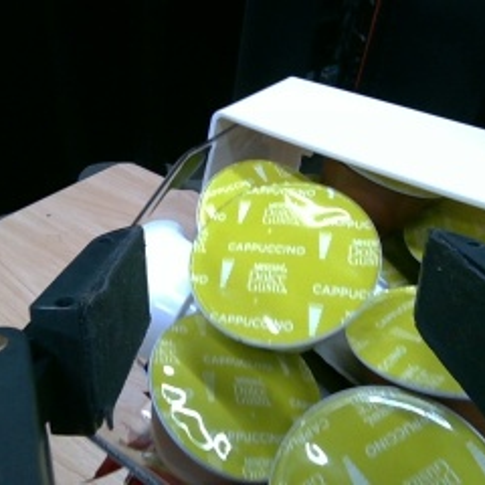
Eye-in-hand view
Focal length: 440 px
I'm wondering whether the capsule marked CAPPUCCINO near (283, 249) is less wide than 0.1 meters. yes
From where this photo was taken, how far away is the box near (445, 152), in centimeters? 16.1 centimeters
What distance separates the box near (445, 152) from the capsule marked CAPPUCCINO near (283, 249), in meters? 0.082 meters
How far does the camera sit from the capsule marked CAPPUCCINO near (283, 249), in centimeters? 12.2 centimeters
